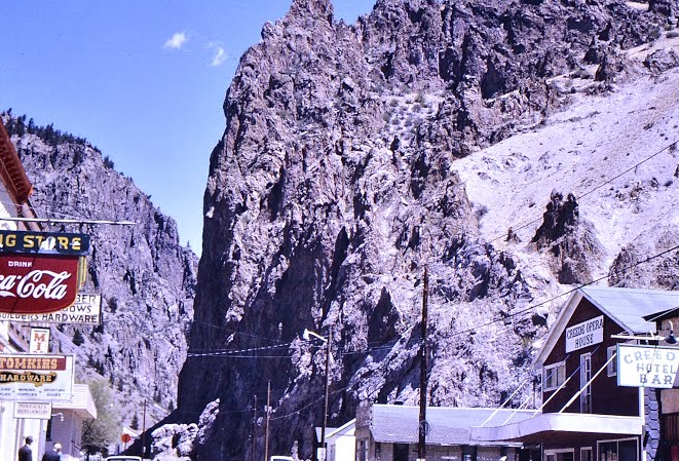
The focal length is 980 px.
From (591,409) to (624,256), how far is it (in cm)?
4829

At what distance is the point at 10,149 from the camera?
99.4 feet

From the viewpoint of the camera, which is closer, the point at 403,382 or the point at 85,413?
the point at 85,413

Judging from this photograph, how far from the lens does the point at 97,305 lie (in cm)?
3276

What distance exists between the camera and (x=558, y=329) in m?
33.2

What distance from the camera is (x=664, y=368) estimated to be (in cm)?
2077

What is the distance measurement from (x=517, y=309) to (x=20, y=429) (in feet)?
140

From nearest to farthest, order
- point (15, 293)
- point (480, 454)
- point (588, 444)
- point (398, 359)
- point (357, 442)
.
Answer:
point (15, 293) → point (588, 444) → point (480, 454) → point (357, 442) → point (398, 359)

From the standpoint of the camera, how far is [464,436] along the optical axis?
53.7 m

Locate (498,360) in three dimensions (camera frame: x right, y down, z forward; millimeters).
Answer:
(11504, 9422, 70048)

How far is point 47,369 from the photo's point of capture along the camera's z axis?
24.4 m

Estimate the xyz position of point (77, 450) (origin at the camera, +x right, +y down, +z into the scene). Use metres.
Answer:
(-20.26, 17.02, 75.74)

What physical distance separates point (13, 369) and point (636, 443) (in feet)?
54.3

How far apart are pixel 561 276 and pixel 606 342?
49383mm

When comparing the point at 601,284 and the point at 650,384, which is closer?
the point at 650,384

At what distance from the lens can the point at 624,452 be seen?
89.8 feet

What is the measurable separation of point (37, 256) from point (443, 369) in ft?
180

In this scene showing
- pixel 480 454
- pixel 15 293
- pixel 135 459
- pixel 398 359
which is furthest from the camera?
pixel 398 359

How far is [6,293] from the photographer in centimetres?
1940

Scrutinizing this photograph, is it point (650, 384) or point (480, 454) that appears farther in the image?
point (480, 454)

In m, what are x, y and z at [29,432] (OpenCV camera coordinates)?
(-13.31, 8.69, 42.07)

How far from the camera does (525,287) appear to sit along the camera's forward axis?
74.2m

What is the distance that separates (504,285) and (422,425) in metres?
40.9
